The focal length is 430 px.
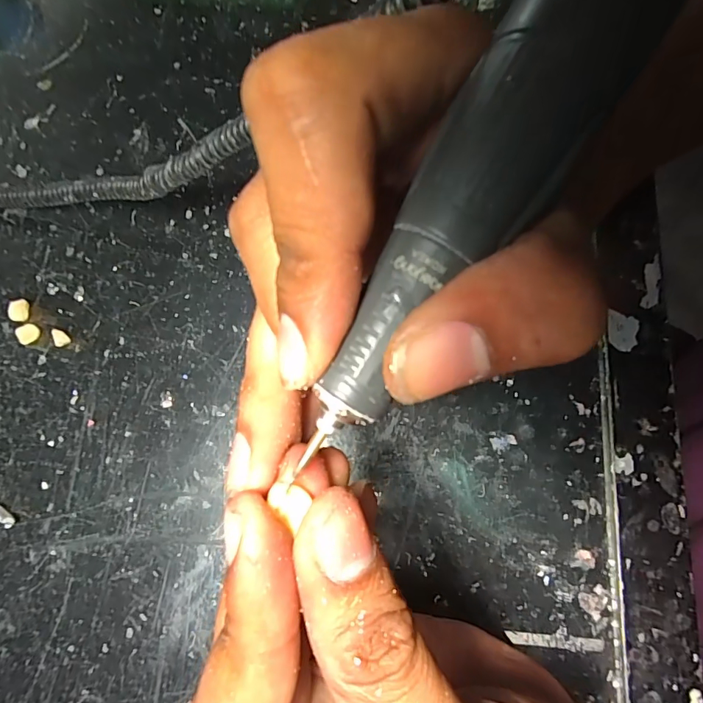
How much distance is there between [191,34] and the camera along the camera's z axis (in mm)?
273

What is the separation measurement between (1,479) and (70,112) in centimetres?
21.2

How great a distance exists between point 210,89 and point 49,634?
0.963 feet

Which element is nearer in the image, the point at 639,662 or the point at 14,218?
the point at 639,662

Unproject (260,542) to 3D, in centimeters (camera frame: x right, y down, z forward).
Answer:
(-1.6, 3.4, 7.7)

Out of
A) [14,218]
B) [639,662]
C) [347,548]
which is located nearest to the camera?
[347,548]

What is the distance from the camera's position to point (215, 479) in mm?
204

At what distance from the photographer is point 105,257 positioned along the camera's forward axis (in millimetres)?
236

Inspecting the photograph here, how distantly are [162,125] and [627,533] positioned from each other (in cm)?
32.6

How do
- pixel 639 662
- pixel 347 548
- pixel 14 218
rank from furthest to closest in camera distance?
pixel 14 218
pixel 639 662
pixel 347 548

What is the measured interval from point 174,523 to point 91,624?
0.175 feet

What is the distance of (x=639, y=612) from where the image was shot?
0.184m

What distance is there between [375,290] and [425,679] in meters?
0.072

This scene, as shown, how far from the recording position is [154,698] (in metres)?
0.180

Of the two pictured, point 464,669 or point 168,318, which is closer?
point 464,669

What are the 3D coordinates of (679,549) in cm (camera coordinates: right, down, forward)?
(14.6, 8.9, 19.0)

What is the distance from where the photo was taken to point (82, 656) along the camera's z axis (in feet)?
0.605

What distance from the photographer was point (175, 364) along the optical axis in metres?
0.219

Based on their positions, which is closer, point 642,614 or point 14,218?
point 642,614

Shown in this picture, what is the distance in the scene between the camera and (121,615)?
0.617ft

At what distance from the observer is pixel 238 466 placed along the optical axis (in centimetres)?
8.9

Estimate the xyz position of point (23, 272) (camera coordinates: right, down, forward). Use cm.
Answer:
(-17.8, -4.2, 23.5)

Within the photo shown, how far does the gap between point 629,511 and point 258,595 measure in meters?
0.190
